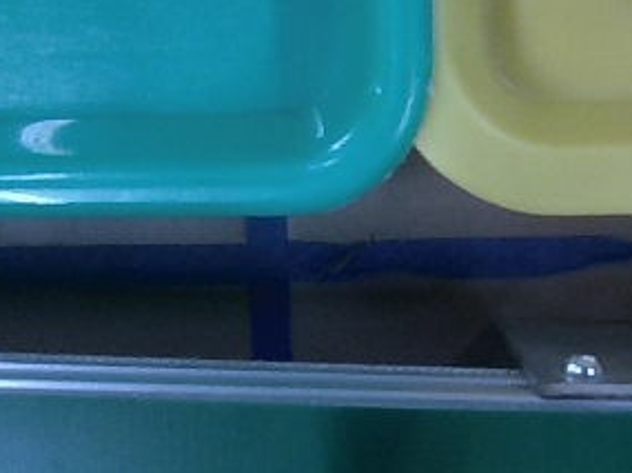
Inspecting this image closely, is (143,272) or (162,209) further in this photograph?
(143,272)

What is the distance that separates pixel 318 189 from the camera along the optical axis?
212 millimetres

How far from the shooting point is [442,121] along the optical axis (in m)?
0.212

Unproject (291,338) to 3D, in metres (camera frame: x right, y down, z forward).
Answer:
(-0.006, 0.025, 0.250)

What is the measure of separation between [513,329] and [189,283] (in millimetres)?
78

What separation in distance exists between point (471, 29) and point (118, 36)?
7.8cm

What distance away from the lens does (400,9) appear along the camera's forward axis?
20.7 cm

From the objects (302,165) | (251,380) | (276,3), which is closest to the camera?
(251,380)

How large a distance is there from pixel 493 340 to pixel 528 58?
6.4 centimetres

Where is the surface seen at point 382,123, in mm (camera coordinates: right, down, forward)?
(13, -22, 209)

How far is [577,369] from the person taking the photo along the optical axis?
0.184 meters

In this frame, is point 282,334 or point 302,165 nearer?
point 302,165

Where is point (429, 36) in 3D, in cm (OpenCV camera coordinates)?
(2.2, -3.9, 20.7)

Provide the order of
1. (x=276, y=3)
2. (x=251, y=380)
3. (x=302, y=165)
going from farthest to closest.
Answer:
(x=276, y=3), (x=302, y=165), (x=251, y=380)

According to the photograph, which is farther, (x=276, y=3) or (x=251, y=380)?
(x=276, y=3)

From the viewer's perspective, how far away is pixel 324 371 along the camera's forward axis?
18.9 cm

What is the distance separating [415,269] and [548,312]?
0.109ft

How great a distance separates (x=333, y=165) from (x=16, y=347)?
98mm

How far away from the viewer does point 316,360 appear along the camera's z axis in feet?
0.819

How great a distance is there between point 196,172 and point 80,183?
0.024 metres

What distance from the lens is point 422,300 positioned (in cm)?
24.6

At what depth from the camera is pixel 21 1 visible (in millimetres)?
241

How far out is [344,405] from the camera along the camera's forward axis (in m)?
0.177
